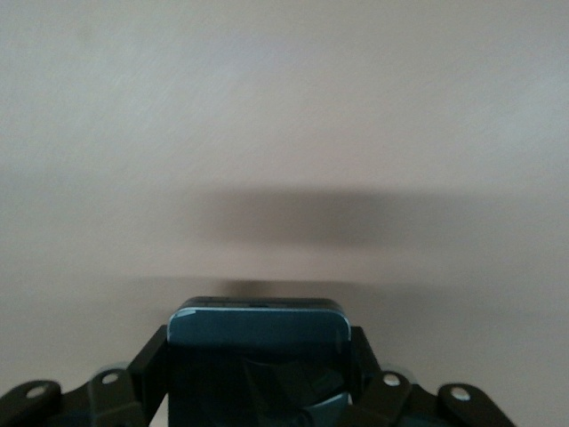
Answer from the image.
Input: Estimate the camera's range to the phone near column 257, row 355.
Options: 0.133 m | 0.081 m
Output: 0.133 m
Input: Estimate the camera's range to the surface at column 522, row 231.
Options: 0.051 m | 0.098 m | 0.187 m | 0.027 m
Output: 0.187 m
Input: Estimate the camera's range to the surface at column 21, row 285.
Options: 0.383 m | 0.040 m | 0.180 m | 0.084 m
Output: 0.180 m
Input: Estimate the camera's range to the surface at column 428, row 68.
Options: 0.308 m | 0.171 m
Output: 0.171 m
